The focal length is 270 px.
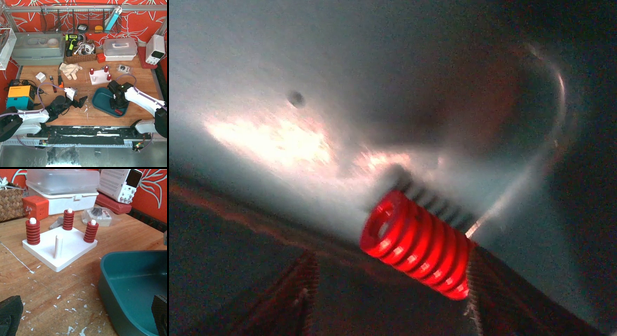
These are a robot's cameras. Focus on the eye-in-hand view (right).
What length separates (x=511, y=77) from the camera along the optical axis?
0.108 m

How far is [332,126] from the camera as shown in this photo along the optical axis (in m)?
0.116

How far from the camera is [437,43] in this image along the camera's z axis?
0.102 metres

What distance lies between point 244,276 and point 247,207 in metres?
0.033

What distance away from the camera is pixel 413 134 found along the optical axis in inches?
4.66

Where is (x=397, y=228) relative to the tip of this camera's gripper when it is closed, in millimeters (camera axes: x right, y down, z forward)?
(2, -7, 17)

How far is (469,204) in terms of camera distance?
135 millimetres

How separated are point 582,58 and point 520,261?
8.5 centimetres

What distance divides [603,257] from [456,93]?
79 millimetres

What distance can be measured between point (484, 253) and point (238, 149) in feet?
0.358

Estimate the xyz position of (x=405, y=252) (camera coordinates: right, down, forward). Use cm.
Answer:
(0.6, 3.6, 11.3)

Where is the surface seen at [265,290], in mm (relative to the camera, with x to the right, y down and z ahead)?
(-30, 29, 64)

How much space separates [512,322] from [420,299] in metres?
0.089

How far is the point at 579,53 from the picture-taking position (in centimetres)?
9.5

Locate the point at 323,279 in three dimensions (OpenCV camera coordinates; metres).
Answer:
(-0.034, 0.057, 0.136)

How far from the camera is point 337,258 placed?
145 millimetres

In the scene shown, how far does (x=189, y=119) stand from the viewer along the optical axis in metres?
0.114

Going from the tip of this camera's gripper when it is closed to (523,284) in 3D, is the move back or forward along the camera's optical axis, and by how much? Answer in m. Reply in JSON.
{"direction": "back", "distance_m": 0.030}

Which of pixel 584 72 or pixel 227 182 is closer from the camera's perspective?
pixel 584 72

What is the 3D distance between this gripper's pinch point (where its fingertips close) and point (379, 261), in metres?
0.061

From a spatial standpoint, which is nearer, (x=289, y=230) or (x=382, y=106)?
(x=382, y=106)

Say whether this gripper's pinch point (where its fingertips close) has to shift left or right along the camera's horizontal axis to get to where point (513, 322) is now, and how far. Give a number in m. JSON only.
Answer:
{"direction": "right", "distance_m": 0.027}

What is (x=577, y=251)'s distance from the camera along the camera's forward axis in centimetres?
10.1

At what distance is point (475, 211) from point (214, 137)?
0.127 metres
